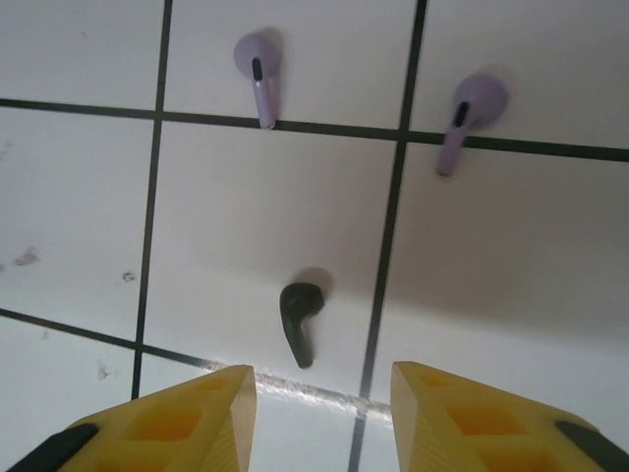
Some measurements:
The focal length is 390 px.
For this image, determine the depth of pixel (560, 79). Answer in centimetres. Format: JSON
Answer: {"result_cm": 12.3}
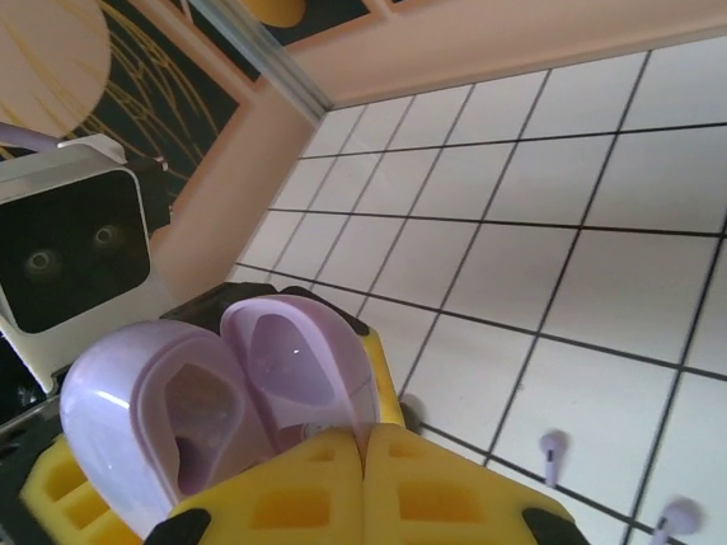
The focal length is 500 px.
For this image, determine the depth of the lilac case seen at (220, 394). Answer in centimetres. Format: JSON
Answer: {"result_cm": 10.3}
